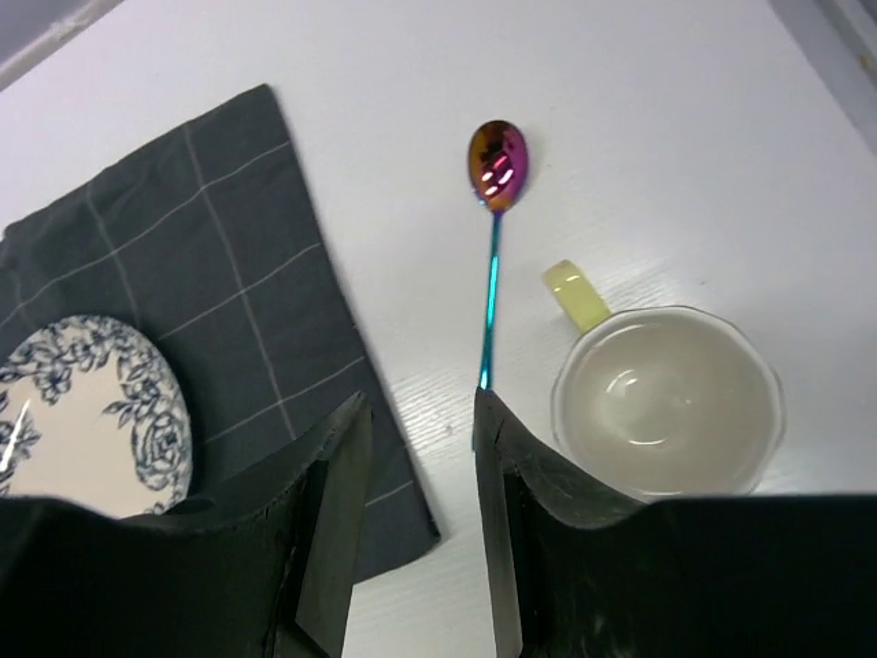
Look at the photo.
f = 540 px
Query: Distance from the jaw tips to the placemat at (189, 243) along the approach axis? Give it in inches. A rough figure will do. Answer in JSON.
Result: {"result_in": 9}
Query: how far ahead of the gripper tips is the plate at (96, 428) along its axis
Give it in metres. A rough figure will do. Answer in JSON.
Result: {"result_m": 0.13}
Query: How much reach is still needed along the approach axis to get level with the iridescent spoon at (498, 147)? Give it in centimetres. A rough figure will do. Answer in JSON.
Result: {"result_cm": 22}
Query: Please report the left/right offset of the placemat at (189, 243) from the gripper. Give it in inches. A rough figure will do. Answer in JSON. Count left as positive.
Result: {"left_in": 7}
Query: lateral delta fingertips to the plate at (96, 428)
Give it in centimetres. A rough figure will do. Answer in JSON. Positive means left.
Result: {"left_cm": 26}
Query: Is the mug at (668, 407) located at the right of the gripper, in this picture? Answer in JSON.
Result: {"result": true}
